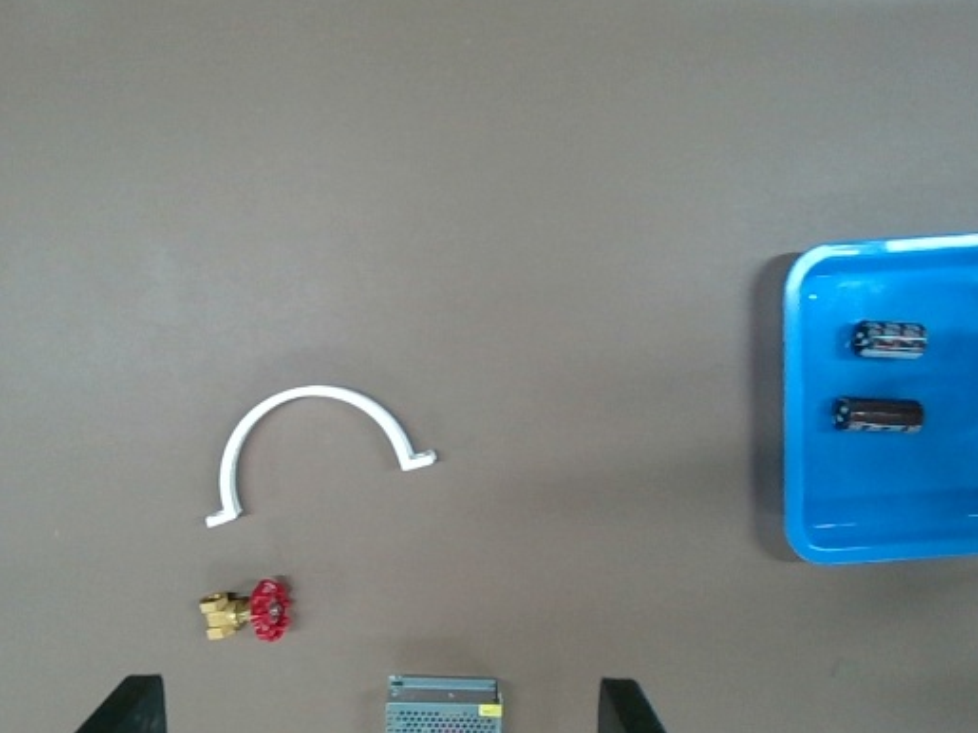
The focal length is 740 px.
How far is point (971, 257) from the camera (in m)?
0.594
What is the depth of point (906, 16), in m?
0.585
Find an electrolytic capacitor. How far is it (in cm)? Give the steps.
Position in the image: (870, 414)
Endpoints: (832, 413), (923, 416)
Span in pixels = sqrt((923 - 832)^2 + (416 - 413)^2) = 91 px
True span: about 7.4 cm
Distance from the camera = focal length * true span / span in pixels = 740 * 7.4 / 91 = 60.2 cm
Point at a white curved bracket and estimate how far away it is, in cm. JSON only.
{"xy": [411, 460], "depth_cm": 61.3}
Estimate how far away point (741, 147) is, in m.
0.599
